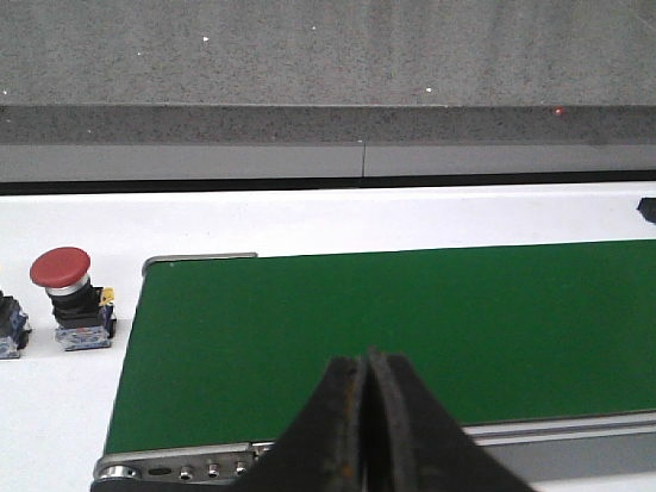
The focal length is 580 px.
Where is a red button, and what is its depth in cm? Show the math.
Location: (61, 267)
Edges: (31, 267), (88, 267)
Span in the image = 88 - 31 = 57 px
Actual span ≈ 3.8 cm
Depth = focal length · actual span / span in the image = 580 · 3.8 / 57 = 38.7 cm
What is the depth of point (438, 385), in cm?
34.7
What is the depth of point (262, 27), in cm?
67.8
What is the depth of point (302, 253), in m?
0.534
